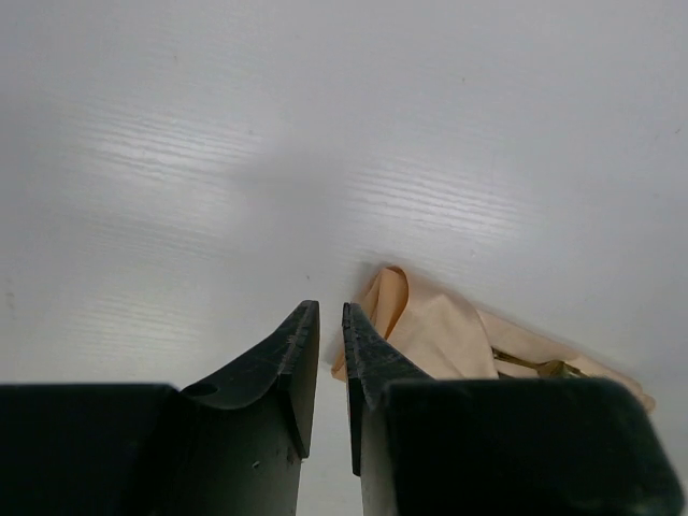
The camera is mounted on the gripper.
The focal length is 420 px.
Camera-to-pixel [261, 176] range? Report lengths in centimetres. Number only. 27.0
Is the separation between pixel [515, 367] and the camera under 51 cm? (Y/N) Y
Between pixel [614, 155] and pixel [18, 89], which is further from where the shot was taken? pixel [614, 155]
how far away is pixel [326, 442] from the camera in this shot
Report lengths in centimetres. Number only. 31.4
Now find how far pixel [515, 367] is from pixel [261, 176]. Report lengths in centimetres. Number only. 23.4
